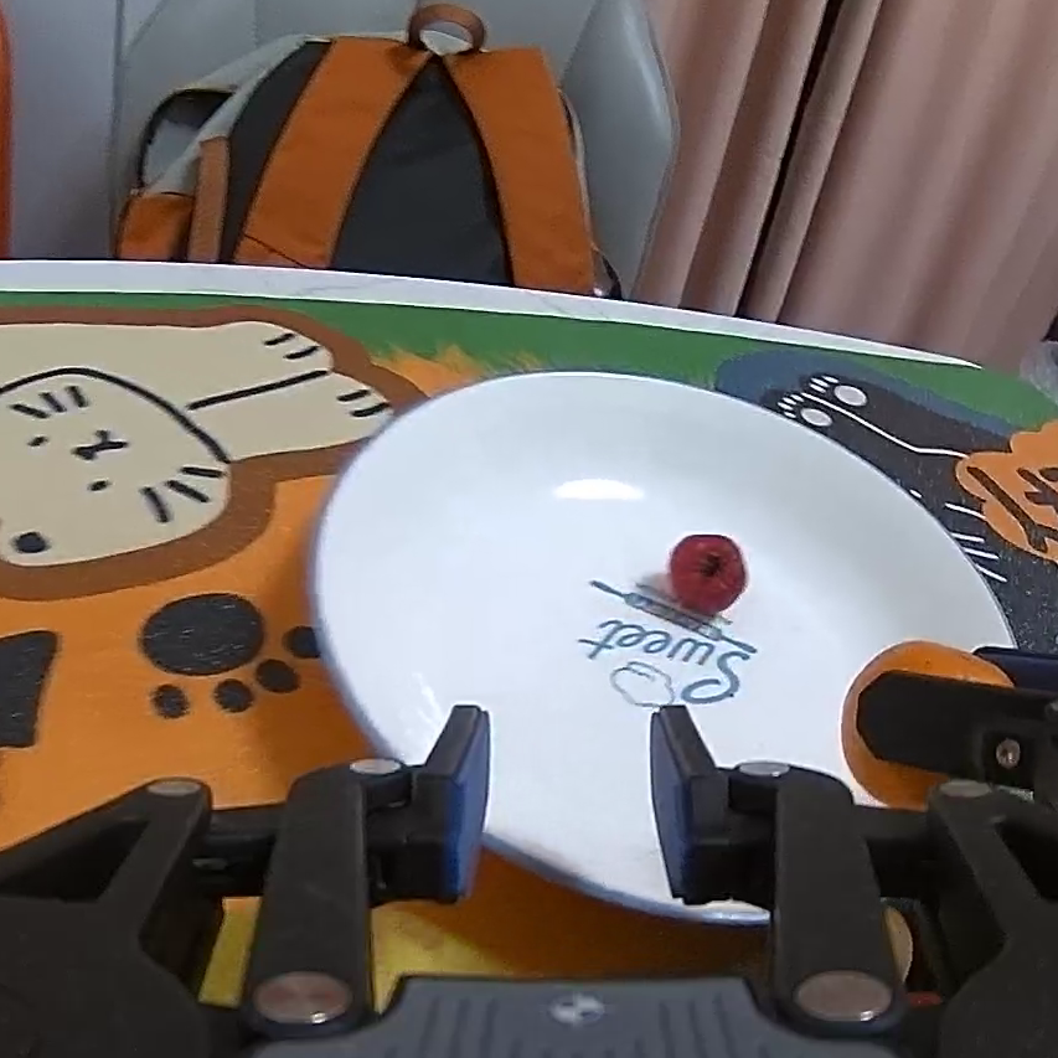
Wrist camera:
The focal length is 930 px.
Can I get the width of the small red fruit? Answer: Around 2.4 centimetres across.
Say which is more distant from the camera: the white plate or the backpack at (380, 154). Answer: The backpack, by depth.
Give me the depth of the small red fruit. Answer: I'd say 27.8 centimetres.
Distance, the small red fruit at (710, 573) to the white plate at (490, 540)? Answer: Approximately 6.8 centimetres.
